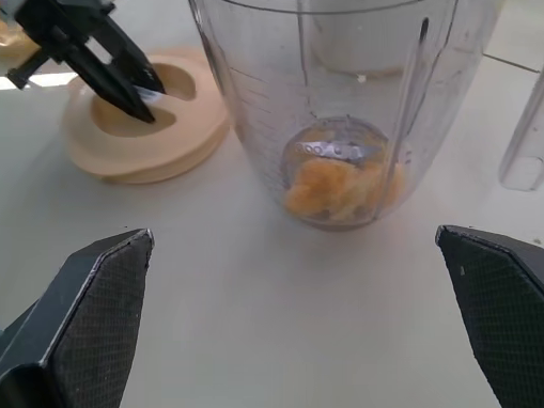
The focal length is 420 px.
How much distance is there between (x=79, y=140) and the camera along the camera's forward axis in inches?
11.75

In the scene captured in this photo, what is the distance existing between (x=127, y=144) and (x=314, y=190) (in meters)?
0.14

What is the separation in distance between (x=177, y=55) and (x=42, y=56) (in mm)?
110

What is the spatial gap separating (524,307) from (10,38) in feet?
1.50

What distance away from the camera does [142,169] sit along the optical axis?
287mm

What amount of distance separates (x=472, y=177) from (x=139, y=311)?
0.754 feet

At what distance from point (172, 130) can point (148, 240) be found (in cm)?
20.9

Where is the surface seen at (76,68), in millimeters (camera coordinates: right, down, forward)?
(-131, -90, 276)

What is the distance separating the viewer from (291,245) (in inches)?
9.83

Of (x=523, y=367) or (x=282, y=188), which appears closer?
(x=523, y=367)

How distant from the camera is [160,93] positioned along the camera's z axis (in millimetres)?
317

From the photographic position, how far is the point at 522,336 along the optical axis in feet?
0.23

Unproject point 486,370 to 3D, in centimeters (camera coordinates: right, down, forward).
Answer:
(4.2, 3.2, 8.1)

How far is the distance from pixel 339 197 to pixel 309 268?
0.04m

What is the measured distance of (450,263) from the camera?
9.8 centimetres

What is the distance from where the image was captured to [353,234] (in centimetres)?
24.8

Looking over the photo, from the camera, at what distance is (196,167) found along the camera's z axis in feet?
0.96

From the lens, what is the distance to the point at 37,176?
0.31 metres

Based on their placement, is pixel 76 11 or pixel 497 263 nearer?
pixel 497 263

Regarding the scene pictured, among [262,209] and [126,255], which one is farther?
[262,209]

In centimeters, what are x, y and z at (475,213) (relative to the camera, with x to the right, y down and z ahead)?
(11.8, 0.5, 24.5)
